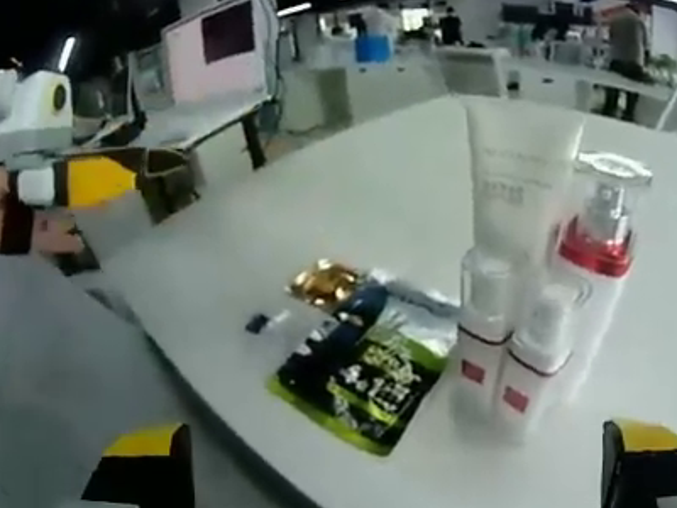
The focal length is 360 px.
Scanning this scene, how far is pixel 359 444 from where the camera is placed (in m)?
0.211

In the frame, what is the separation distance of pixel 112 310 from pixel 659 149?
1124 mm

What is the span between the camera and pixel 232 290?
383 millimetres

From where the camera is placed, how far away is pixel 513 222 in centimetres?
16.7

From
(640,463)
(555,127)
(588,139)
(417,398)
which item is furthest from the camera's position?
(588,139)

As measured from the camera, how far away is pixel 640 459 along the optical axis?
0.178ft

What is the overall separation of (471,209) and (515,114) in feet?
1.020

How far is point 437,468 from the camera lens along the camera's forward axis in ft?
0.611

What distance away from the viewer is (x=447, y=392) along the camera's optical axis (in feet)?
0.761

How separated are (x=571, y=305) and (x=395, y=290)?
0.682ft

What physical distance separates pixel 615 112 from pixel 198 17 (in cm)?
441.7

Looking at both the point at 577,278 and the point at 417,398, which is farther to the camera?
the point at 417,398

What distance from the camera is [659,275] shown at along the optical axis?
26.9 cm

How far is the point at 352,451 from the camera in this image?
0.685ft

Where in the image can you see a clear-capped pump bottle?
[596,263]

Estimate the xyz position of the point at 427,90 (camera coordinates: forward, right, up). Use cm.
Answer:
(246.6, 63.4, 125.2)

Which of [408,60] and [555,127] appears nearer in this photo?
[555,127]

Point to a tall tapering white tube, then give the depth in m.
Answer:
(522, 187), 0.157 m

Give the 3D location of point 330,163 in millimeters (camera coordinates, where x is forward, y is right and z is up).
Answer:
(679, -18, 175)
